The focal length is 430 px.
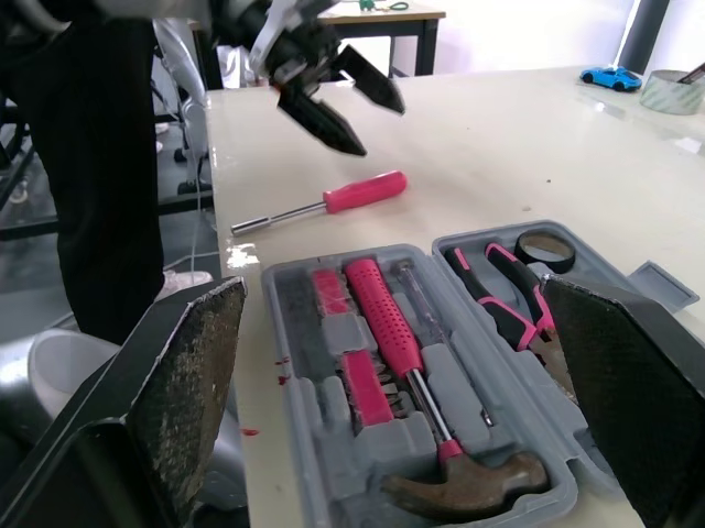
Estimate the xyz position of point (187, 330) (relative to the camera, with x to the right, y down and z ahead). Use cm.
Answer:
(-2.7, 1.1, 7.0)

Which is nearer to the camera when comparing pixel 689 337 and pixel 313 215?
pixel 689 337

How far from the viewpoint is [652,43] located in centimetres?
78.1

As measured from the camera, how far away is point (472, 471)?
0.191m

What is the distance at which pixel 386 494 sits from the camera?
19.1cm

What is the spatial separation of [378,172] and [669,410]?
0.414 metres

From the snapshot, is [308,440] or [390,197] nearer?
[308,440]

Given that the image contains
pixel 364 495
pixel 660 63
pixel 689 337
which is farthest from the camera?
pixel 660 63

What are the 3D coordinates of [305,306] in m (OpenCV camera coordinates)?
(-0.031, 0.028, 0.283)

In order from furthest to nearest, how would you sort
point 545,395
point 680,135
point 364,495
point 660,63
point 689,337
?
point 660,63 → point 680,135 → point 545,395 → point 364,495 → point 689,337

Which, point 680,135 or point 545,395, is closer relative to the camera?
point 545,395

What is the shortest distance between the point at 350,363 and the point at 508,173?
0.318m

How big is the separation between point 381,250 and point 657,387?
249 millimetres

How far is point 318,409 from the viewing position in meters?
0.219

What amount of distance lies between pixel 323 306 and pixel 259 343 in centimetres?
4.7

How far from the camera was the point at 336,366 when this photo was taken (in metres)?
0.240

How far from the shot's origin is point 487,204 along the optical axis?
0.409 metres

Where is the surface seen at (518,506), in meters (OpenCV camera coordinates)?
(0.071, 0.104, 0.180)

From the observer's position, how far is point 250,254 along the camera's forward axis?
1.140 feet

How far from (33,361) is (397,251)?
10.82 inches

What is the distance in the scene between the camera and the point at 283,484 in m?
0.202

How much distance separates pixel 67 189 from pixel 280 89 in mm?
652

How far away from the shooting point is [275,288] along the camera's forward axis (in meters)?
0.292
